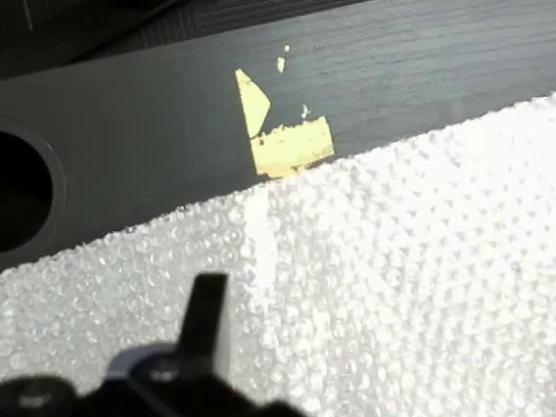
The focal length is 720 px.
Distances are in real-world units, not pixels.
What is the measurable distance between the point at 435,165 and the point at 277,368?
161 mm

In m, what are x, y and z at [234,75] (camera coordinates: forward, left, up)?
(0.444, 0.027, 0.082)

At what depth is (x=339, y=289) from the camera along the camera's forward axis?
0.45 metres

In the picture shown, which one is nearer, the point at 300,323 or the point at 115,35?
the point at 300,323

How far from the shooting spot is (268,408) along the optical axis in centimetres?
9.7

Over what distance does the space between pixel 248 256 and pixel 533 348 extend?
0.20 meters

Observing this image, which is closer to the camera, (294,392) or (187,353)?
(187,353)

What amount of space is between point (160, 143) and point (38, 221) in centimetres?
8.7

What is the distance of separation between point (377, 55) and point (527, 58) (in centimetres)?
9.8

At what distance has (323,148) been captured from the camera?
1.476ft

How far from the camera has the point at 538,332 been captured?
0.46 metres

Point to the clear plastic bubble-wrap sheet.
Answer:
(457, 208)

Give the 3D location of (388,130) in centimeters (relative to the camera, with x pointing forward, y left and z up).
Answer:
(45.4, -7.0, 4.9)

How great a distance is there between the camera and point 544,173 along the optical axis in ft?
1.51

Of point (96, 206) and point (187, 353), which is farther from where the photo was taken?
point (96, 206)

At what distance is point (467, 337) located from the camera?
456mm

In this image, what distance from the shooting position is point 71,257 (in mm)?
436

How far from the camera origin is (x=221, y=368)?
0.13m
